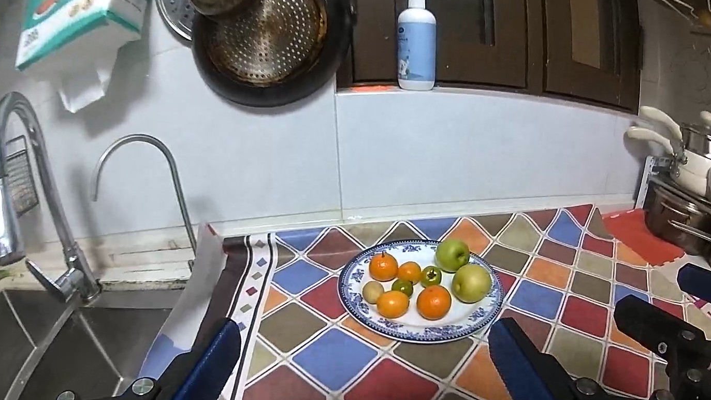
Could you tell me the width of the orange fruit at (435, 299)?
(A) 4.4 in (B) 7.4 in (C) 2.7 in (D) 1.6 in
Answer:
(D) 1.6 in
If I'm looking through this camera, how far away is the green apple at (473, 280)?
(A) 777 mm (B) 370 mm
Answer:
(B) 370 mm
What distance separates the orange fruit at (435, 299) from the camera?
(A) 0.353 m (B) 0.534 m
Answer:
(A) 0.353 m
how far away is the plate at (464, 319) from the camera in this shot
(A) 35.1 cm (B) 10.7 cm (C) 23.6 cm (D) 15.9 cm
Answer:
(A) 35.1 cm
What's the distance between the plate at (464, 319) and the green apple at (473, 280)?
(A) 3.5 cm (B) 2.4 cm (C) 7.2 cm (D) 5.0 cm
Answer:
(D) 5.0 cm
